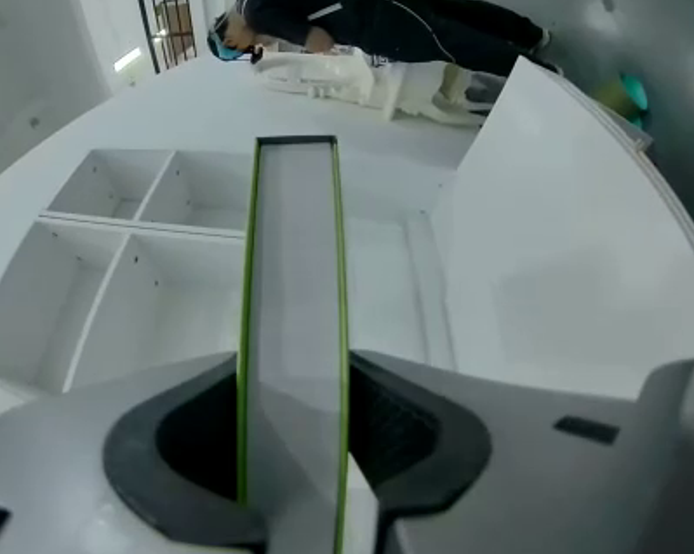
point 515,98 distance from the green-edged covers located at 293,283 - 27.4 inches.
sensor-to-green-edged covers located at 293,283 distance - 3.7 inches.
sensor-to-point 515,98 distance - 19.1 inches.
